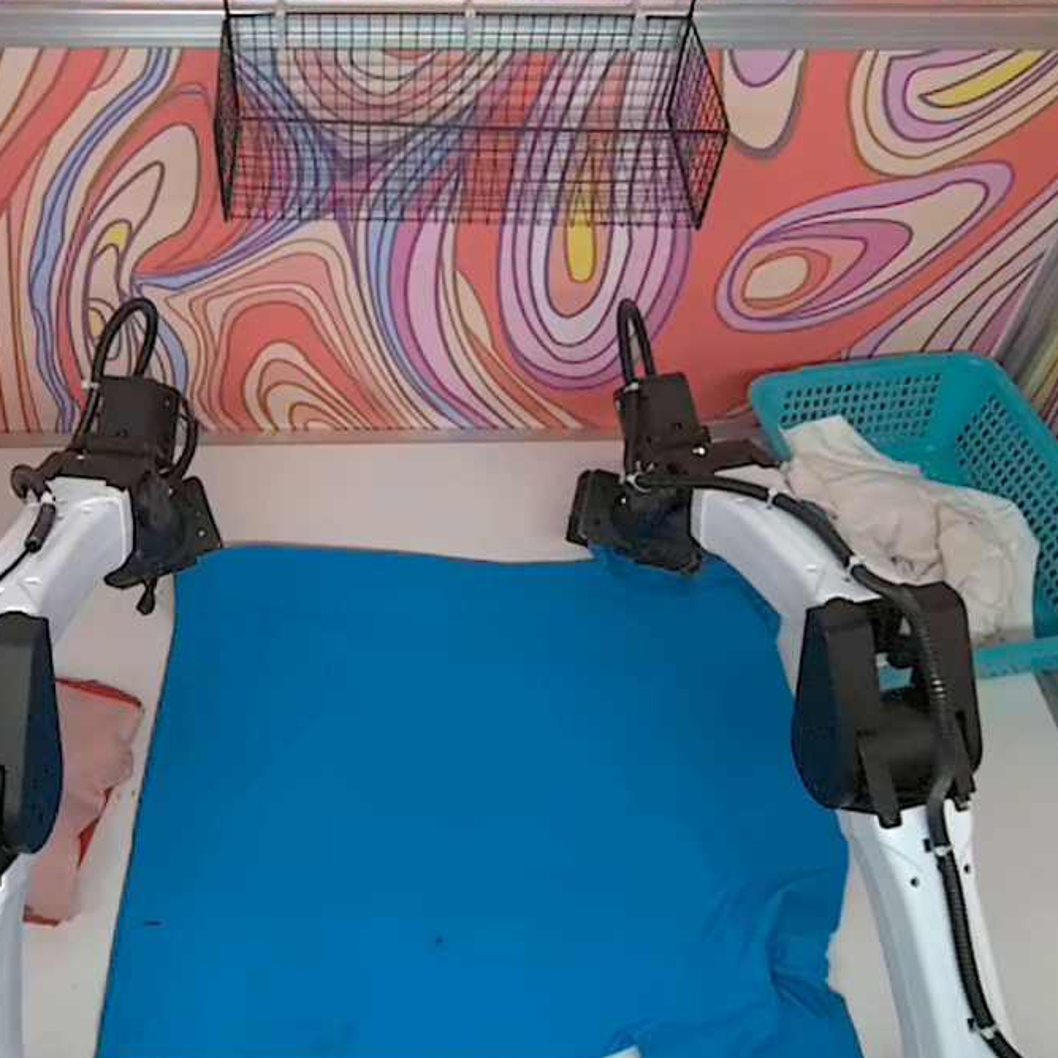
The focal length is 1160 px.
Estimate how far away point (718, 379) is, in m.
1.199
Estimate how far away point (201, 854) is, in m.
0.936
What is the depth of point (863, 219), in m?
1.091
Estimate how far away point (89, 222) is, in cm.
108.9
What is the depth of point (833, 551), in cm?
74.3
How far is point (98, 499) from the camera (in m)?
0.744
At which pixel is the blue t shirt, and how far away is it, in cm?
(574, 808), 96.3 cm
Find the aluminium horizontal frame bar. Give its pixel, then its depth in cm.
(217, 22), 89.3 cm
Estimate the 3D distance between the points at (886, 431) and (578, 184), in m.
0.436
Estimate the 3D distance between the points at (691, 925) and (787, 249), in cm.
64.3
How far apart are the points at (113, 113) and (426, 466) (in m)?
0.486
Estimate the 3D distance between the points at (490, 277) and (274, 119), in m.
0.259
